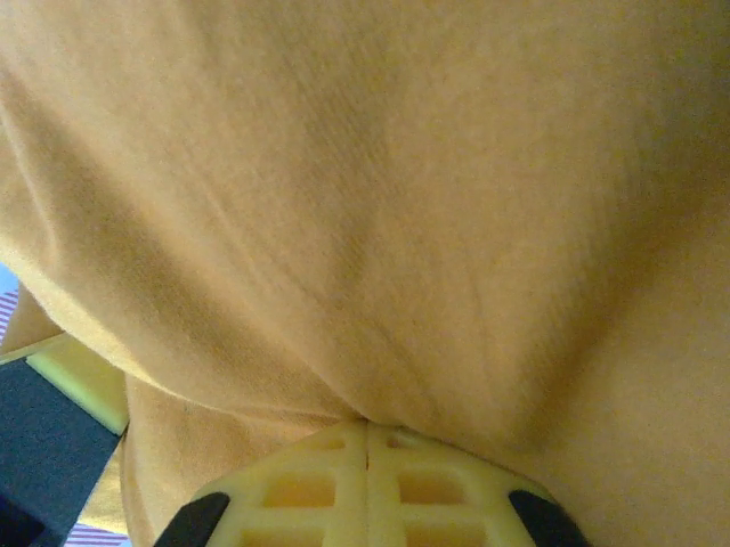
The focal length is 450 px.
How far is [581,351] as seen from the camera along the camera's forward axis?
0.226 feet

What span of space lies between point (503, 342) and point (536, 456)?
22 mm

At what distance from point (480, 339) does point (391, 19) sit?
0.166 feet

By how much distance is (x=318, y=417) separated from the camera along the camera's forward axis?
97 mm

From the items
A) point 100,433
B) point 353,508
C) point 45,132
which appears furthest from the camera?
point 100,433

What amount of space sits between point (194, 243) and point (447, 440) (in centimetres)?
6.3

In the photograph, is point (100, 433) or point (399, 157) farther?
point (100, 433)

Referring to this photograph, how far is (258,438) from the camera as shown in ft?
0.37

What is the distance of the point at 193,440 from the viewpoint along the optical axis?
126 millimetres

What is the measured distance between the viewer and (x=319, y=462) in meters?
0.07

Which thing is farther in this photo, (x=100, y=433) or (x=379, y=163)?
(x=100, y=433)

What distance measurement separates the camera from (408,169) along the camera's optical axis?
70mm

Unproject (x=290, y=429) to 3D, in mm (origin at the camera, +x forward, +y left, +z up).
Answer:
(105, 16, -36)

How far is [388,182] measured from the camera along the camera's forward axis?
7.1 cm

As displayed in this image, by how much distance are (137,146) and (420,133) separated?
0.06 meters

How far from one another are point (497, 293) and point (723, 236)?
0.03m

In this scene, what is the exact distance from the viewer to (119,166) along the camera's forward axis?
0.09 m

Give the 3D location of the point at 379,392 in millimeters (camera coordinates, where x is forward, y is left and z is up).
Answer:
(84, -4, -22)

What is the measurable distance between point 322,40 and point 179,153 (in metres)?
0.04

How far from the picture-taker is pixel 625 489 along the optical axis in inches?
2.71

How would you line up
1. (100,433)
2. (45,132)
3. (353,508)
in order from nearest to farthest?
1. (353,508)
2. (45,132)
3. (100,433)

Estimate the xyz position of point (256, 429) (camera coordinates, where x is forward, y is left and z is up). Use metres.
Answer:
(0.113, 0.026, -0.039)

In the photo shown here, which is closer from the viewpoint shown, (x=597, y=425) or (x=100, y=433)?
(x=597, y=425)
